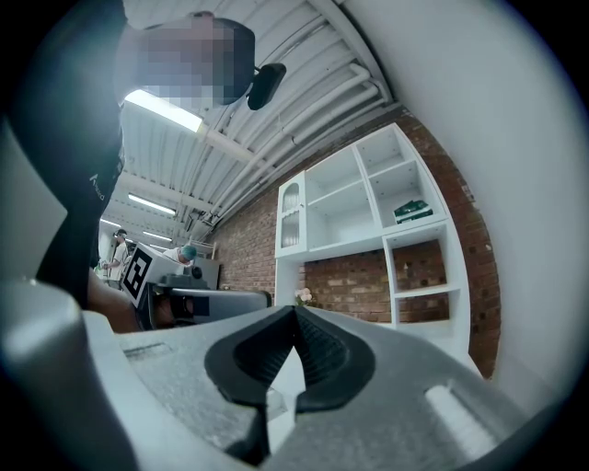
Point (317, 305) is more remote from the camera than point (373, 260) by 18 cm.
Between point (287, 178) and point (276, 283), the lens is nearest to point (276, 283).
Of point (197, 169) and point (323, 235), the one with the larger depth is point (197, 169).
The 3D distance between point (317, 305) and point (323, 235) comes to 56 cm.
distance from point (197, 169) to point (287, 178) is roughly 189 cm
